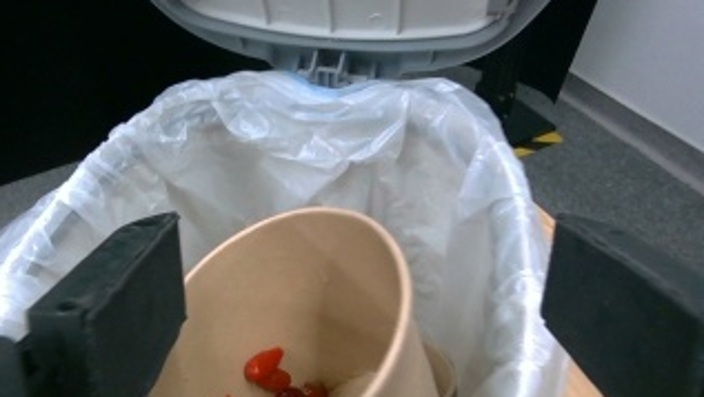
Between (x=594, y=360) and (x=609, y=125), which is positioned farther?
(x=609, y=125)

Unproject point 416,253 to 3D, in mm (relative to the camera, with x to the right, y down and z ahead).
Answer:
(38, 33, 288)

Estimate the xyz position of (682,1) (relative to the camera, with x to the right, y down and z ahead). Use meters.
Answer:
(0.859, -0.515, 1.317)

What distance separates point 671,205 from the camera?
1377mm

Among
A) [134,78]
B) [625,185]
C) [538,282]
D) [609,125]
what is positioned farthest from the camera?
[609,125]

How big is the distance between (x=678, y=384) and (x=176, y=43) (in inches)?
50.14

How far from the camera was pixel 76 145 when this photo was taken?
4.090ft

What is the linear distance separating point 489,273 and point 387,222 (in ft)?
0.359

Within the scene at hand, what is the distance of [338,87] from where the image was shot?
0.807 feet

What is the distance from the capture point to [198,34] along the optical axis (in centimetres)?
25.6

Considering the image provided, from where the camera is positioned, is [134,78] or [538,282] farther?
[134,78]

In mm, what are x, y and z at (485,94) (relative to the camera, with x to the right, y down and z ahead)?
(422, -333, 1577)

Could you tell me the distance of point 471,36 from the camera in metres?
0.225

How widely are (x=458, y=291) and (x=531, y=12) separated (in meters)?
0.129

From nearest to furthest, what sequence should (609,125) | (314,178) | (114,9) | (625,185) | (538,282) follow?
(538,282), (314,178), (114,9), (625,185), (609,125)

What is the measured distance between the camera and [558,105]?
171.6 centimetres

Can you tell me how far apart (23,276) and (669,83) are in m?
1.656

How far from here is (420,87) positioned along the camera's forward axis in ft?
0.805

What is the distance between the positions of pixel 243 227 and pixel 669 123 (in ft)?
5.108

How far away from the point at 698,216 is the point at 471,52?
142.0 centimetres

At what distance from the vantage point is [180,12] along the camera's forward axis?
0.250 m

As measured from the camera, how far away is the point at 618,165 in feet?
4.911
